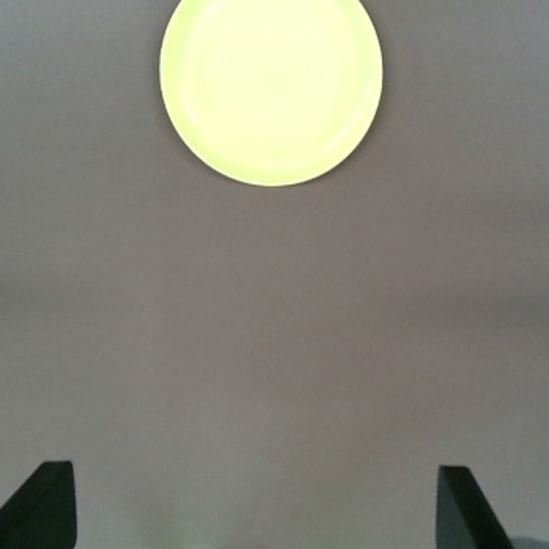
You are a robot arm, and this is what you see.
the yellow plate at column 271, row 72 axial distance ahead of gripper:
381 millimeters
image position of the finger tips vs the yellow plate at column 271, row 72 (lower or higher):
lower
